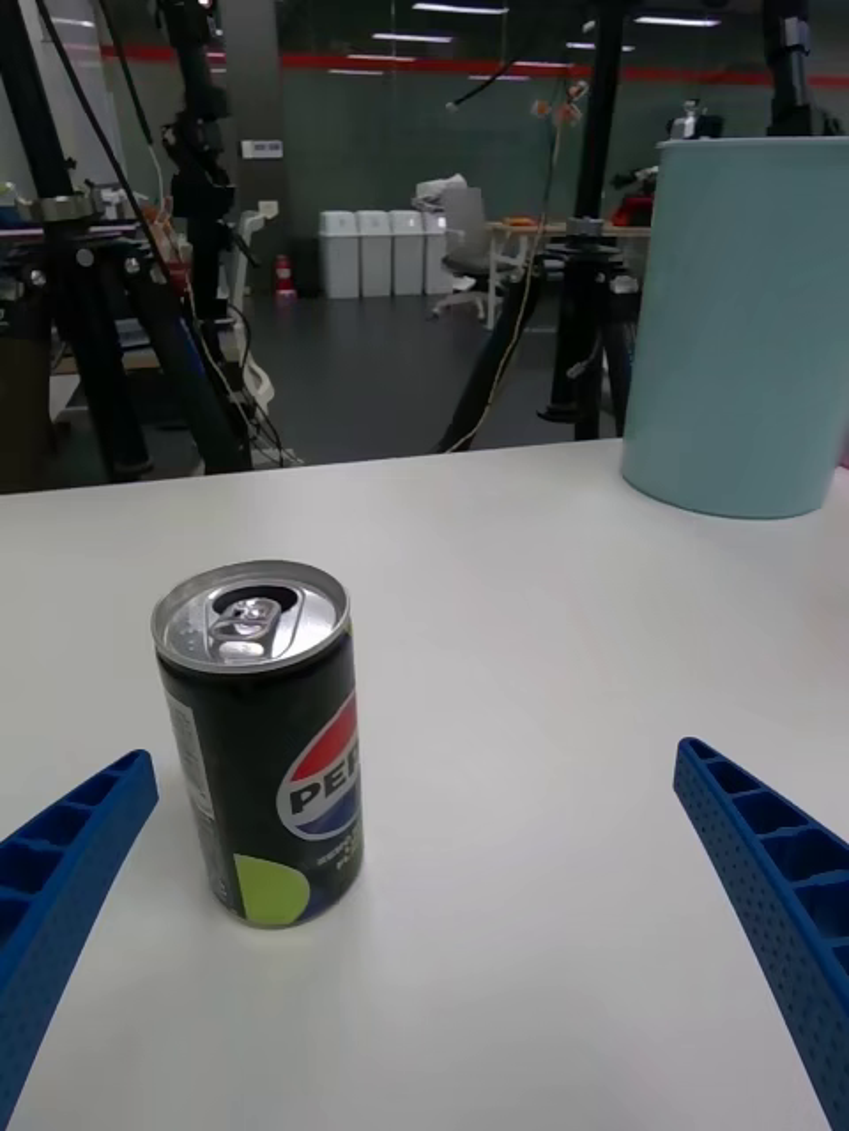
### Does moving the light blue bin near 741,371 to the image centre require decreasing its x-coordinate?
yes

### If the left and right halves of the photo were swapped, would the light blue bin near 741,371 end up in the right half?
no

